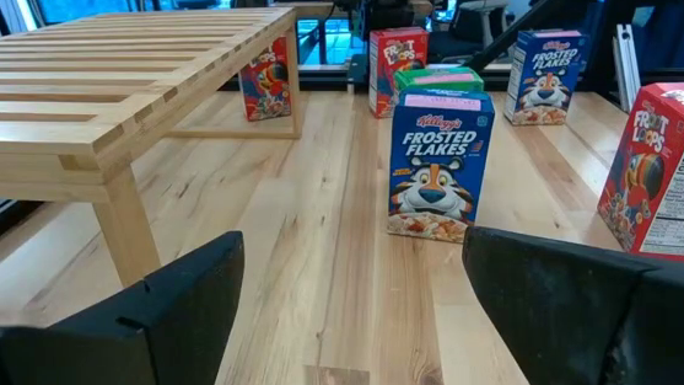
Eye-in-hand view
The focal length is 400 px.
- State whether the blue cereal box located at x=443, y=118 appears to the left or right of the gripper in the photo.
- Right
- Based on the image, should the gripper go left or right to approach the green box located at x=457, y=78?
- Right
